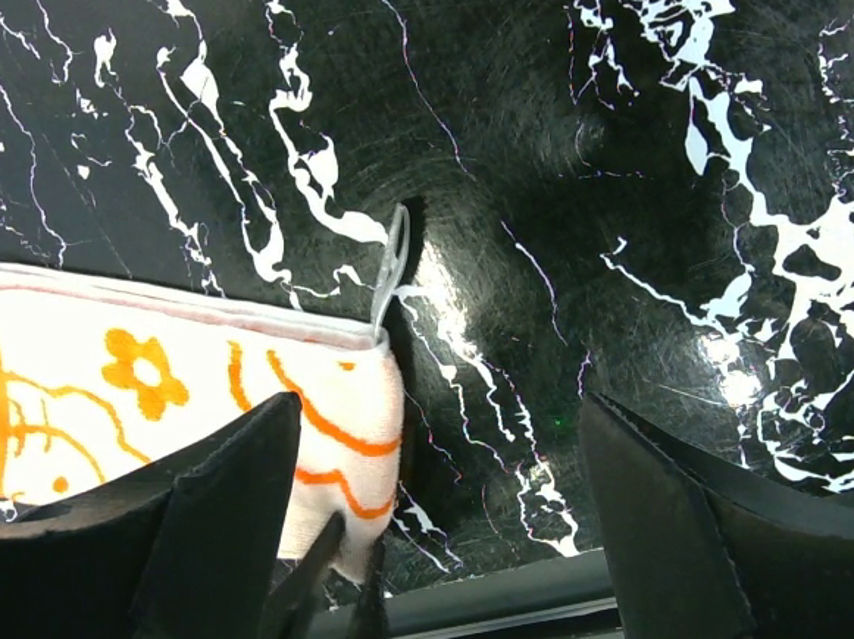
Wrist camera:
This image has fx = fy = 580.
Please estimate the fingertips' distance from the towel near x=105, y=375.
Approx. 214 mm
